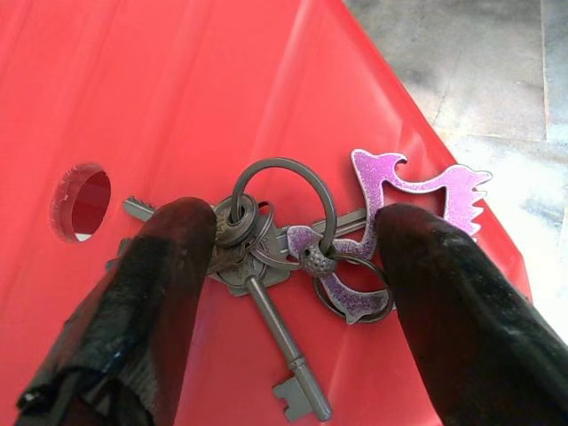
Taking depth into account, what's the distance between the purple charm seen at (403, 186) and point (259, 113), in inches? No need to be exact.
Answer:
Roughly 2 in in a straight line.
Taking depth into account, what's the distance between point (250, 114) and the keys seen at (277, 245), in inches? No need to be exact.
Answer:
Roughly 2 in in a straight line.
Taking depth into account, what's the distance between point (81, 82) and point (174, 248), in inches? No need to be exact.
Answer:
Roughly 5 in in a straight line.
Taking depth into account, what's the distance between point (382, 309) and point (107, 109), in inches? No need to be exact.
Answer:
Roughly 5 in in a straight line.
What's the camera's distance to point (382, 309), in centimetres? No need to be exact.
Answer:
That's 10 cm.
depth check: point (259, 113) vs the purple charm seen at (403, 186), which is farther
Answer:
That's point (259, 113).
